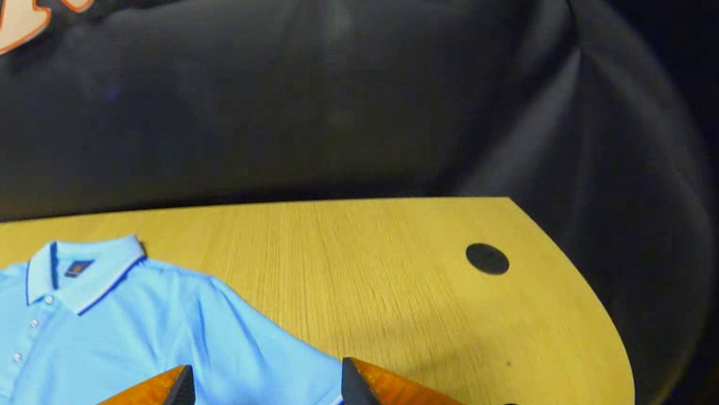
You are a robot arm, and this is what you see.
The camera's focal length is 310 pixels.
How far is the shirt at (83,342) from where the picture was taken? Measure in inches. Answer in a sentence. The camera is 5.7 in from the shirt at (83,342).
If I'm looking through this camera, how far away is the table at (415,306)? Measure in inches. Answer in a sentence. The table at (415,306) sits about 9.6 in away.
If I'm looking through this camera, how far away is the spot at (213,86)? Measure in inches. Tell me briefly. 11.2 in or so.
